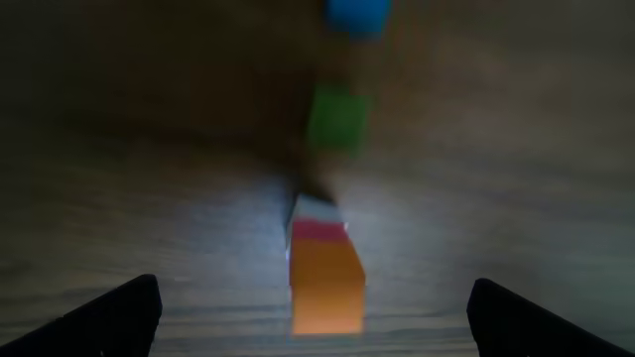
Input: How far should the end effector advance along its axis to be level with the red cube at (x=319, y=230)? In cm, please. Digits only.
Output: 5.0
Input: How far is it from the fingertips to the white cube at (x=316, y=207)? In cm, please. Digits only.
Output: 7.9
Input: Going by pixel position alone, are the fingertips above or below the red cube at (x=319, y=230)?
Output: below
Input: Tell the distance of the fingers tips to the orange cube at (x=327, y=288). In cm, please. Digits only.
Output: 1.3
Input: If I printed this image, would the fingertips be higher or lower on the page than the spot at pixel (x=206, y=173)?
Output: lower
